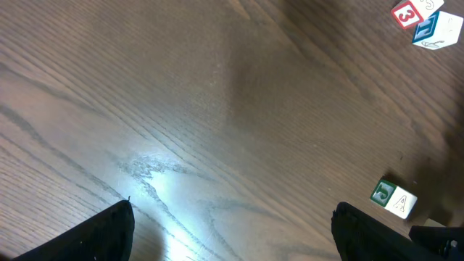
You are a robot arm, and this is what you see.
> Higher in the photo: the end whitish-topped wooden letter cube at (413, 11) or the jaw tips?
The end whitish-topped wooden letter cube at (413, 11)
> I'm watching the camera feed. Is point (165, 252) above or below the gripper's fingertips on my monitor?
Below
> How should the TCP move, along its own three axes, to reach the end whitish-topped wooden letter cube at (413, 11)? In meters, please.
Right by 0.20 m, then up by 0.08 m, then forward by 0.22 m
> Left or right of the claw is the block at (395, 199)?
Right
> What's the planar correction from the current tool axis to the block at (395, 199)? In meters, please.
Right by 0.19 m, then down by 0.12 m
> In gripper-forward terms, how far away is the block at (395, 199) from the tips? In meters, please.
0.14 m
